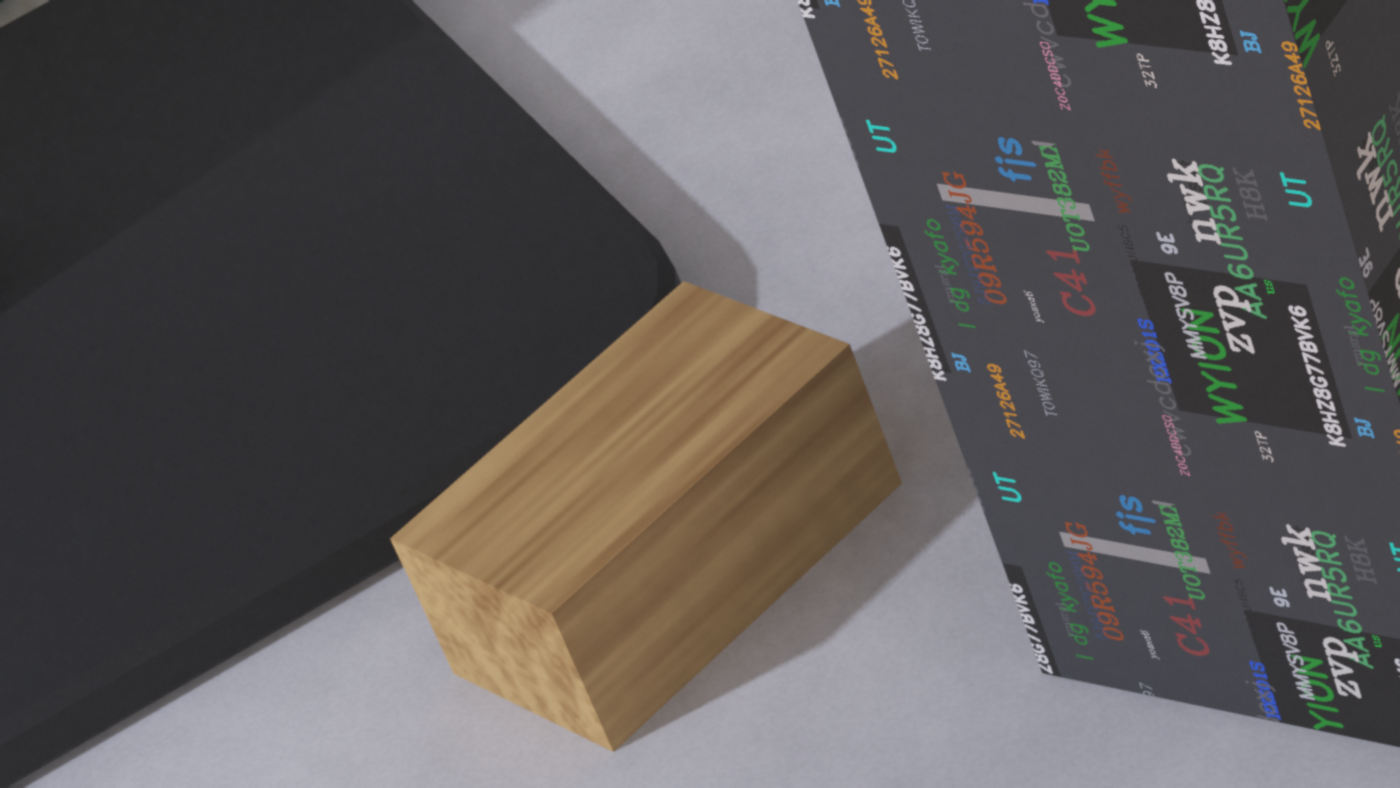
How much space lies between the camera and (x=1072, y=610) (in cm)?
56.1

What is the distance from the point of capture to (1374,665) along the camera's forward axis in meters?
0.54

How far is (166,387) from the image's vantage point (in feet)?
2.17

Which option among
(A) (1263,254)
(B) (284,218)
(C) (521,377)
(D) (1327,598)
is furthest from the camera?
(B) (284,218)

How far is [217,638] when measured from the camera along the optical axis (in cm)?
62.2

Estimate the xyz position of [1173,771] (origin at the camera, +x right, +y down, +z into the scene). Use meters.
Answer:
(0.056, 0.045, 0.554)

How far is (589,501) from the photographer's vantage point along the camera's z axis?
0.59 meters

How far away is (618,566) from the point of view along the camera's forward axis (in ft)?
1.90

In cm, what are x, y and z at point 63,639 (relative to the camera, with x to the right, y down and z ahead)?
(-8.5, 3.3, 62.5)

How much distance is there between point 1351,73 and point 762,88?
21.7 cm

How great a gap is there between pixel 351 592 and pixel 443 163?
0.08 metres

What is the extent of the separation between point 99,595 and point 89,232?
8.8 cm

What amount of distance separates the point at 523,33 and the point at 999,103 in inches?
9.03

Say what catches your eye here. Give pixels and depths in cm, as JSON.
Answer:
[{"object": "block", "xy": [648, 512], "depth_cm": 58.3}]

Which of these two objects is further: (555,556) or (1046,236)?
(555,556)

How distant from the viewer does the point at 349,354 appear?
2.149ft

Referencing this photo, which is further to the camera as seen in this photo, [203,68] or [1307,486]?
[203,68]

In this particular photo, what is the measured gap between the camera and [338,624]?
0.62 metres
